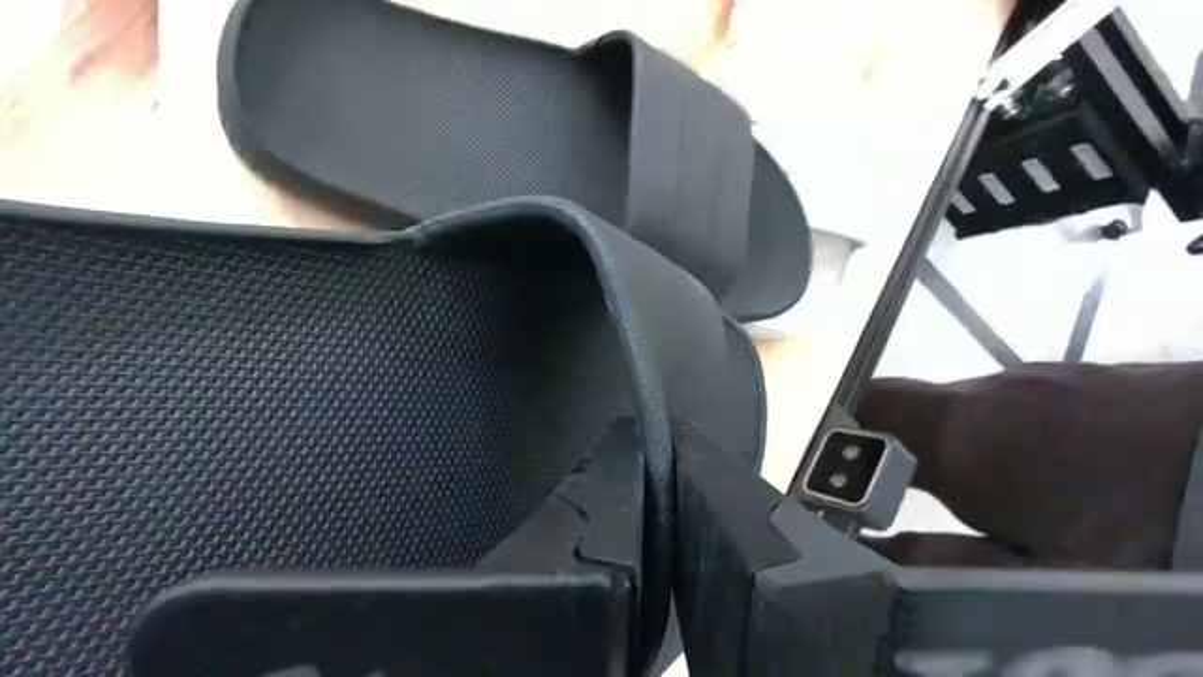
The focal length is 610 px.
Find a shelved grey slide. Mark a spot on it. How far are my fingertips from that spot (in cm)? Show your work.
Where the fingertips would meet: at (661, 450), depth ~ 11.0 cm
Shelved grey slide: at (410, 115), depth ~ 20.9 cm
Forward = object depth - fingertip depth = 20.9 - 11.0 = 9.9 cm
Right of the fingertips ~ -7.7 cm
Down from the fingertips ~ -9.8 cm
Total distance = sqrt(forward**2 + right**2 + down**2) = sqrt(9.9**2 + (-7.7)**2 + (-9.8)**2) = 15.9 cm
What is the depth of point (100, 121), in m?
0.23
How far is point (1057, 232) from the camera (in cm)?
185.0
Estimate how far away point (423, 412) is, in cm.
14.0
